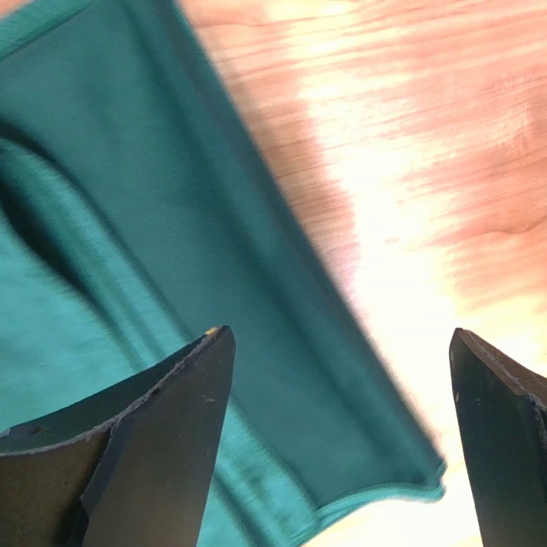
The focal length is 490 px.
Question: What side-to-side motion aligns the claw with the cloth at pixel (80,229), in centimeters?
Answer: 9.7 left

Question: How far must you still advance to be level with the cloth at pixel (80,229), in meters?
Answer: 0.047

